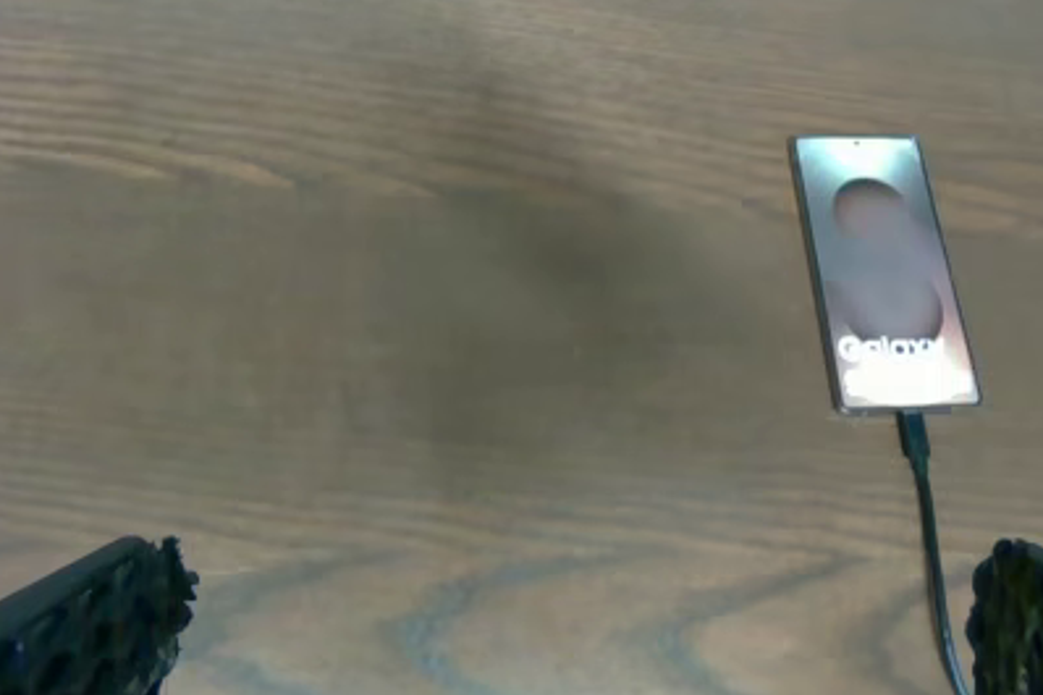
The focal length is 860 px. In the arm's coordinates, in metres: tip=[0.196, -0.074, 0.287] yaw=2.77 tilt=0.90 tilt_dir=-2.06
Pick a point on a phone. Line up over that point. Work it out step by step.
Phone: at (892, 321)
Where the gripper would land: (475, 657)
Offset right in the picture: about 0.211 m
Offset up in the picture: about 0.168 m
Picture right, in the arm's axes = (cos(yaw), sin(yaw)) = (cos(2.77), sin(2.77)) = (-0.932, 0.363)
Picture up, in the arm's axes = (-sin(yaw), cos(yaw)) = (-0.363, -0.932)
Move = offset right * picture right + offset up * picture up = 0.211 * (-0.932, 0.363) + 0.168 * (-0.363, -0.932) = (-0.258, -0.080) m
New position = tip + move = (0.196, -0.074) + (-0.258, -0.080) = (-0.062, -0.154) m
Distance to move = sqrt((-0.258)^2 + (-0.080)^2) = 0.270 m
Lined up already (within 0.02 m)? 0.270 >= 0.02, so no
